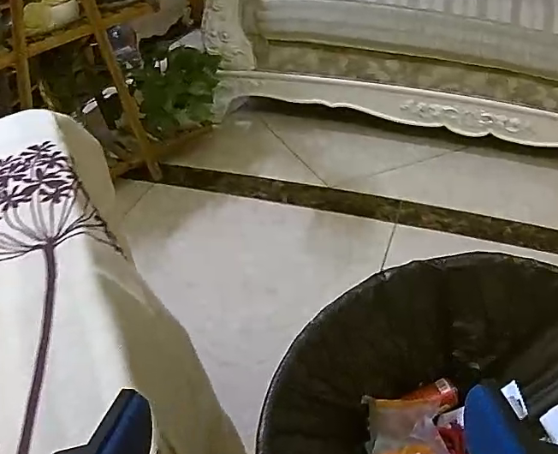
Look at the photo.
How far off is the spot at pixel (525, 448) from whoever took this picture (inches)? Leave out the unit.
3.3
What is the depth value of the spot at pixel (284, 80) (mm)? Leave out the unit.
1531
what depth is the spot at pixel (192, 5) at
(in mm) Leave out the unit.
2571
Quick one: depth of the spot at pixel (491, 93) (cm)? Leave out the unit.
133.5
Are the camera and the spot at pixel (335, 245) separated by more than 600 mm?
yes
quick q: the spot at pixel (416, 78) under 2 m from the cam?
yes
